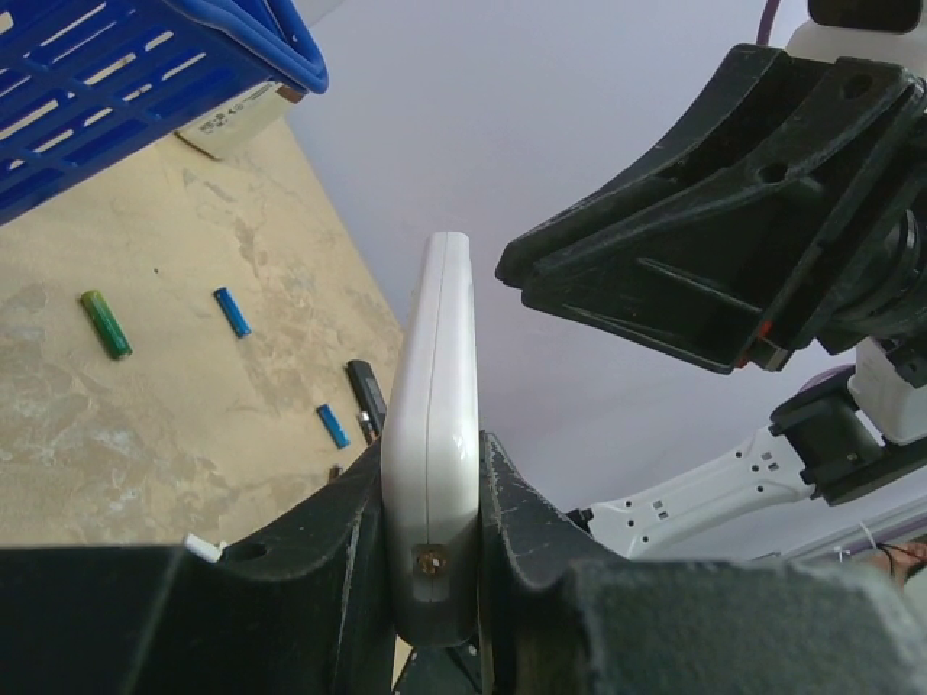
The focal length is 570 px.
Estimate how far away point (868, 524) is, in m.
0.750
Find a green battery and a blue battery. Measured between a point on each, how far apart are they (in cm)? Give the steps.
Green battery: at (107, 326), depth ≈ 33.1 cm
Blue battery: at (223, 297), depth ≈ 45.4 cm
Offset across the image ≈ 3.2 cm
Depth offset = 45.4 − 33.1 = 12.3 cm
Total distance = √(offset across the image² + depth offset²) = √(3.2² + 12.3²) = 12.7 cm
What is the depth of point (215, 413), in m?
0.387
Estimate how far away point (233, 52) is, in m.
0.193
